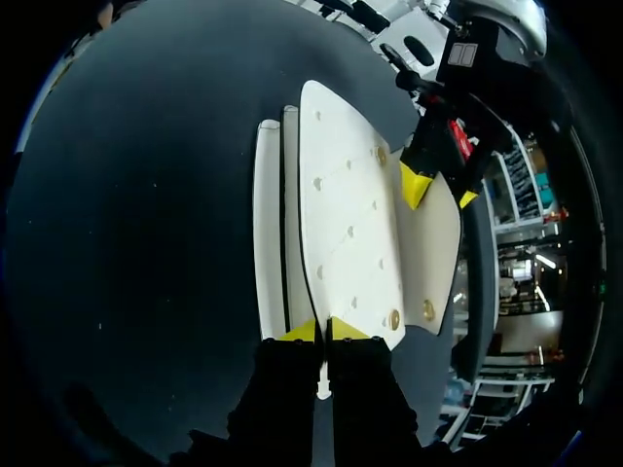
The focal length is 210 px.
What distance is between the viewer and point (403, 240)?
7.51 inches

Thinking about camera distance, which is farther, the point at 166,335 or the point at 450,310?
the point at 450,310

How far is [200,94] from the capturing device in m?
0.121

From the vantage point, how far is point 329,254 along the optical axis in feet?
0.402

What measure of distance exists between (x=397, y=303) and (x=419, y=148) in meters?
0.137

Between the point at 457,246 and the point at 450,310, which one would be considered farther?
the point at 450,310

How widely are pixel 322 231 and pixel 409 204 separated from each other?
0.109 m

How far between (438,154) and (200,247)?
7.65 inches

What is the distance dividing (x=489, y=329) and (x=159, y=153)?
1.465 meters

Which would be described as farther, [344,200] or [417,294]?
[417,294]

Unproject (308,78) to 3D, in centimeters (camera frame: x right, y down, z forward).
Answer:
(-1.9, -21.0, 20.3)

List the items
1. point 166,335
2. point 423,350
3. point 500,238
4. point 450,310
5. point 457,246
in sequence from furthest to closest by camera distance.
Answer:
point 500,238 → point 450,310 → point 423,350 → point 457,246 → point 166,335

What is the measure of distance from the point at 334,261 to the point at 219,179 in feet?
0.326

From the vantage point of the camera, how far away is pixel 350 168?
0.149 m

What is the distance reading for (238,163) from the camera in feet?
0.463

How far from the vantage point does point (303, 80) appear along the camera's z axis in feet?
0.647

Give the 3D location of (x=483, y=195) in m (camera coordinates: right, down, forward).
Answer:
(1.111, -0.324, 1.086)

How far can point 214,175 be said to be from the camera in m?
0.129

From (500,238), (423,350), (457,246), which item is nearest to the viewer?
(457,246)

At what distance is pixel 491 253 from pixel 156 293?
1.472m

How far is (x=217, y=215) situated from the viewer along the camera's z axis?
127 mm

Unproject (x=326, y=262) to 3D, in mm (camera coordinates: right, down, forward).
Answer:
(2, 12, 119)

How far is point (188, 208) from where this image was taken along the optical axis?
115 millimetres
